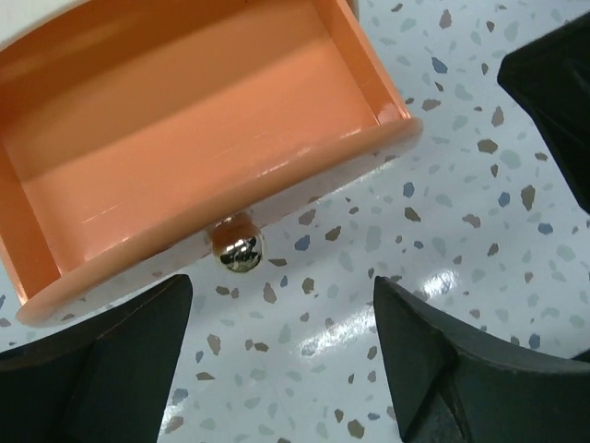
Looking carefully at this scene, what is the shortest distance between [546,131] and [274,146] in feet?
0.383

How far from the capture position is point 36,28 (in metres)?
0.116

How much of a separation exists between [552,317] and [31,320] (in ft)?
1.391

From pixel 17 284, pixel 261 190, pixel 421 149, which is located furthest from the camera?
pixel 421 149

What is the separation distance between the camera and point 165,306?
0.117 metres

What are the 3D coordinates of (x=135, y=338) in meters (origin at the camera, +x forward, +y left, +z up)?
(0.096, 0.045, -0.031)

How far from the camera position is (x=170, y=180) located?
0.182m

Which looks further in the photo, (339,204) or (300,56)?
(339,204)

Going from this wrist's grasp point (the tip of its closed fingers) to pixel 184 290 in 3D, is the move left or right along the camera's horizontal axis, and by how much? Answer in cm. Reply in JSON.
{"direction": "left", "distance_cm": 3.7}

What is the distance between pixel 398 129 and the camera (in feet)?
0.454

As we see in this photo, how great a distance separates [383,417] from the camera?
0.347 m

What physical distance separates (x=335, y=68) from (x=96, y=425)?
0.177 metres

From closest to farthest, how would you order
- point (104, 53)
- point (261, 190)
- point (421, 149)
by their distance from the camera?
point (261, 190) < point (104, 53) < point (421, 149)

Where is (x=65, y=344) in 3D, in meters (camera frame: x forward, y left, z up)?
(0.079, 0.052, -0.027)

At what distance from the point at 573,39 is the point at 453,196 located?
26.8 cm

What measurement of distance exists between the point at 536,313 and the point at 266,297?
27.1cm

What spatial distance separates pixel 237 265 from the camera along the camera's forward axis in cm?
15.2

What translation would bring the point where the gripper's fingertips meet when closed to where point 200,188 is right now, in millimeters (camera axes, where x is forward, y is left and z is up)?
(34, 43, 42)

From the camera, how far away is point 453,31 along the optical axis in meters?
0.383

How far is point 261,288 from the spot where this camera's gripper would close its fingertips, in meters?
0.214

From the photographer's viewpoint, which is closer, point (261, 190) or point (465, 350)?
point (465, 350)

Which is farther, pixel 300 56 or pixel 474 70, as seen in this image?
pixel 474 70

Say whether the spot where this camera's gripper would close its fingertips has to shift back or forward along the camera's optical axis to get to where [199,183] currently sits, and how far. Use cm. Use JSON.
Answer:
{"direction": "forward", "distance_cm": 3.4}

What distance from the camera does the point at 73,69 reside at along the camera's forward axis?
0.589 ft

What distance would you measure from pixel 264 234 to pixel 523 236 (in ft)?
0.869

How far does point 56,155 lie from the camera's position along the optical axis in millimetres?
180

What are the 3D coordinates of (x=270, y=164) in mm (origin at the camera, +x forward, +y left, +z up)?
(183, 15, 30)
